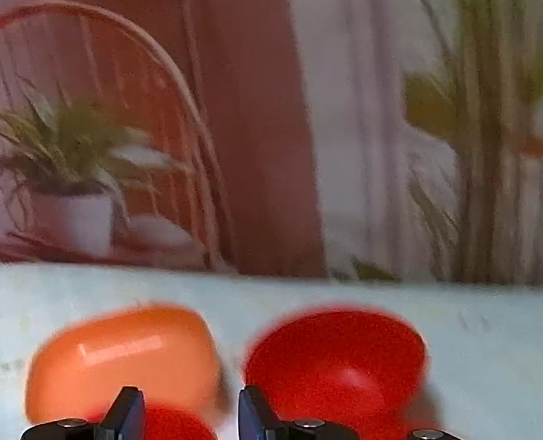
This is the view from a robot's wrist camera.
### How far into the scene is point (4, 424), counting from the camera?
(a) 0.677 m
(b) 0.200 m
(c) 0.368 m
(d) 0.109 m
c

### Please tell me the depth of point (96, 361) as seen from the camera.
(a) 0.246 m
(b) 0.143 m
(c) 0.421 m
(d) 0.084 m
c

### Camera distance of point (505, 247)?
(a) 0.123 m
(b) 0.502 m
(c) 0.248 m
b

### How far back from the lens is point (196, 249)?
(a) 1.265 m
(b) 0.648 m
b

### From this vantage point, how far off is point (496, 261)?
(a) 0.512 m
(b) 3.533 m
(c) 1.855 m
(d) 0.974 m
a

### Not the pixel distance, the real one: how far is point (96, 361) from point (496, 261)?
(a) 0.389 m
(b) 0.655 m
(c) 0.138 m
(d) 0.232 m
a

